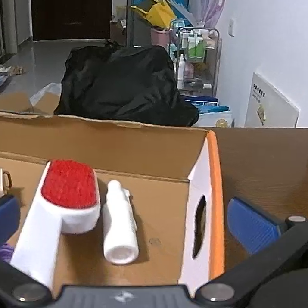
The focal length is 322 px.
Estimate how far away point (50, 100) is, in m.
1.835
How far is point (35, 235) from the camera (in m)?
0.191
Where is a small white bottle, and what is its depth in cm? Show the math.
Pixel: (120, 221)
Edge pixels: (102, 223), (135, 222)
Apparent size = sqrt((135 - 102)**2 + (223 - 222)**2) = 33 px
Actual size ~ 2.8 cm
Depth = focal length * actual size / apparent size = 322 * 2.8 / 33 = 27.3 cm
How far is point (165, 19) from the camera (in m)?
2.322
